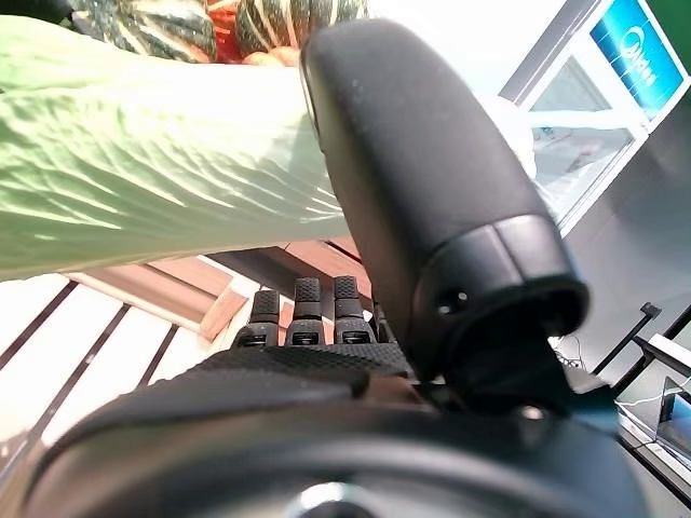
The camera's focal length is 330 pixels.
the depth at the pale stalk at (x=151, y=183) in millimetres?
124mm
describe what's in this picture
A black robotic hand is close to a pale green, leafy vegetable, with striped gourds at the top, wooden slats below and a blue sign in the background.
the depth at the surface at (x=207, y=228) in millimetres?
141mm
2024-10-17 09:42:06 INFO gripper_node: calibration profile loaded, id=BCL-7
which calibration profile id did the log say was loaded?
The loaded calibration profile id is BCL-7.
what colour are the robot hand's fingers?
Black
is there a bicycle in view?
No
